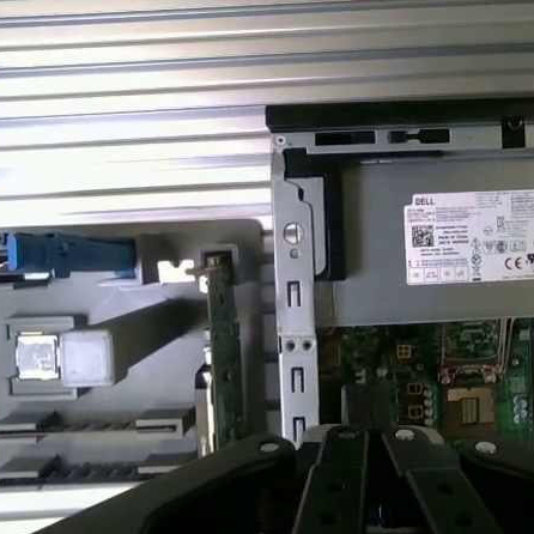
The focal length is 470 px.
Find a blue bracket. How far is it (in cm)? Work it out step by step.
Location: (59, 254)
Edges: (71, 235), (71, 272)
Apparent size = 272 - 235 = 37 px
True size ~ 2.0 cm
Distance from the camera = focal length * true size / apparent size = 470 * 2.0 / 37 = 25.4 cm
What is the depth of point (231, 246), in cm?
33.8
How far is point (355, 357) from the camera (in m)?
0.365
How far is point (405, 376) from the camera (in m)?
0.365
